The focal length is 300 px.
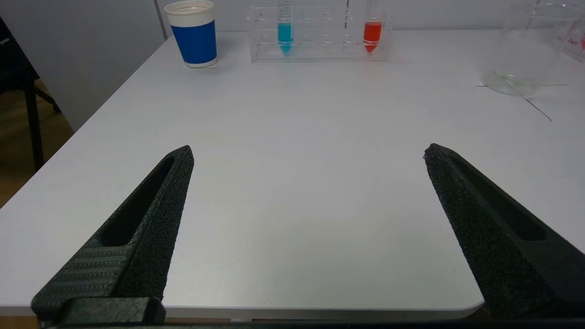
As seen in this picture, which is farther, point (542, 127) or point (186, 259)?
point (542, 127)

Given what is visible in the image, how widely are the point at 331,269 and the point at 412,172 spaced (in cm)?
14.2

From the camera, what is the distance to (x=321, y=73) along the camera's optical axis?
1.580 ft

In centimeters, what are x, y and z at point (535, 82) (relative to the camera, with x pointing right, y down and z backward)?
(34.6, -11.1, -40.9)

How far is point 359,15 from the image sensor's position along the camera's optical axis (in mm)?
634

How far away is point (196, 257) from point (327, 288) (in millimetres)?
106

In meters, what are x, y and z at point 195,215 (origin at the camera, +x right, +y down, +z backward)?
(-0.086, 0.049, -0.270)

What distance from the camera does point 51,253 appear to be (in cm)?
24.5

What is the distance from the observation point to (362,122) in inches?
14.72

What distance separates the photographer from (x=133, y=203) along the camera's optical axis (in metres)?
0.086

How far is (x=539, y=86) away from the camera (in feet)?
1.350

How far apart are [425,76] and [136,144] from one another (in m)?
0.430

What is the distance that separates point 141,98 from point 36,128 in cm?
123.1

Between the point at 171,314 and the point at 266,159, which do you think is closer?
the point at 171,314

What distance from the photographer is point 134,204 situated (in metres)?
0.085

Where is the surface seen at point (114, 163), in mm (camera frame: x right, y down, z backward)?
(-195, 1, -327)

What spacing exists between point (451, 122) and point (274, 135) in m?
0.223

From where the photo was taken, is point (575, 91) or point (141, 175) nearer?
point (141, 175)

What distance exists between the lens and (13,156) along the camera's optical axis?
149.1 centimetres

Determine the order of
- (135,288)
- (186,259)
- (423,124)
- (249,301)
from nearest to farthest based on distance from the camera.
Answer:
(135,288), (249,301), (186,259), (423,124)

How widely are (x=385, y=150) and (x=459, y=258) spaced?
0.451ft

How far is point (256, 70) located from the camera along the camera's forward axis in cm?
49.6

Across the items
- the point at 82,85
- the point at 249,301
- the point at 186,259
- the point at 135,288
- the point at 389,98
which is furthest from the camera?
the point at 82,85
